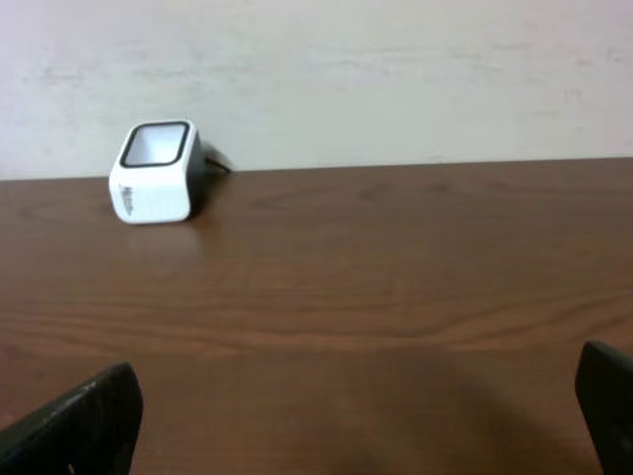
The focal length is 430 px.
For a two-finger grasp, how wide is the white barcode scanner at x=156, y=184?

10.3 centimeters

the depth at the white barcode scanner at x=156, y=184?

47.0 centimeters

